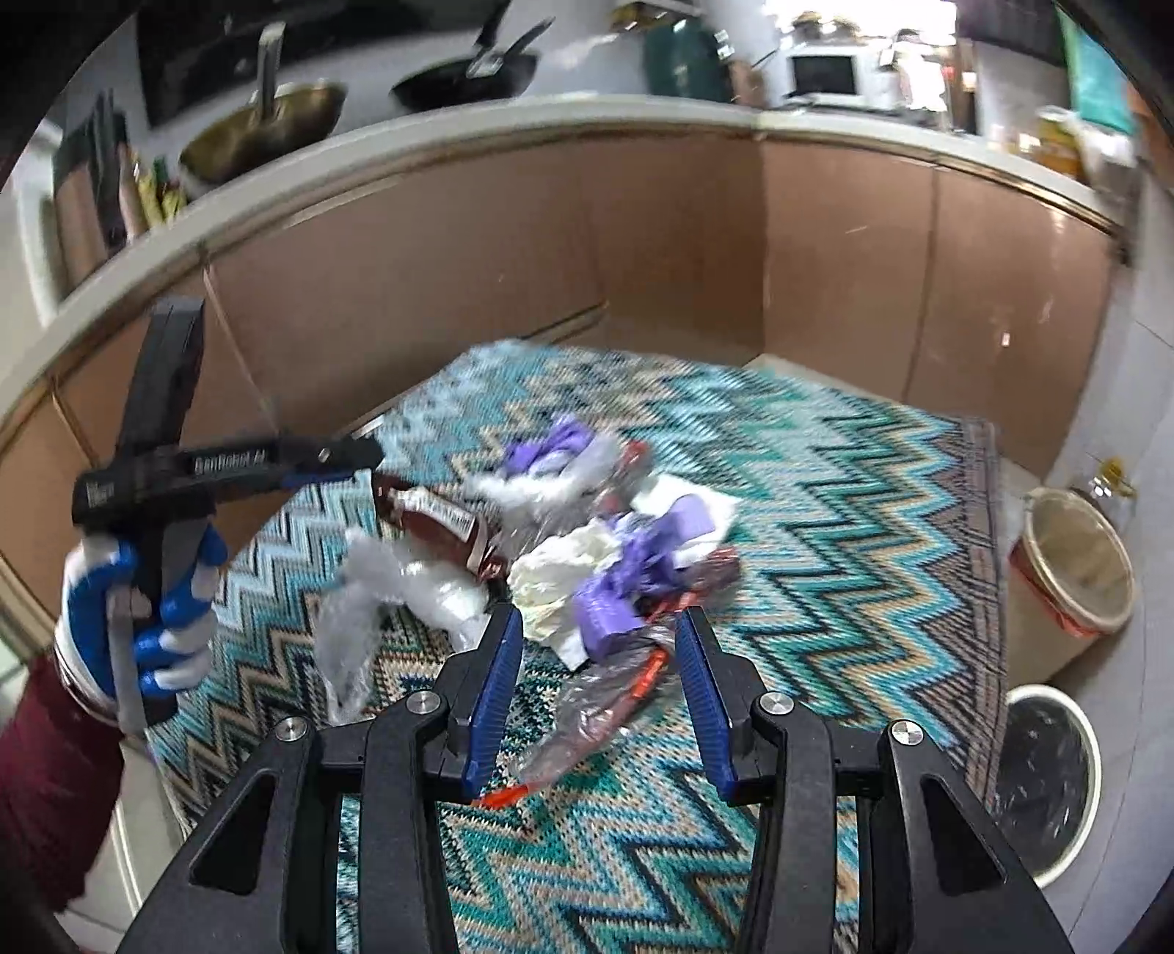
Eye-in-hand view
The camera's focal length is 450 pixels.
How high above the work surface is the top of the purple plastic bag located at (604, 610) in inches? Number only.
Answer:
2.2
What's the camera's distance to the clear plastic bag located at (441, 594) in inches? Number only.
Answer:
9.1
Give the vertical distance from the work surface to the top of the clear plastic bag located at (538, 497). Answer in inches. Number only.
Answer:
1.4
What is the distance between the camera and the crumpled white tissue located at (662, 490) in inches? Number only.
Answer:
11.6
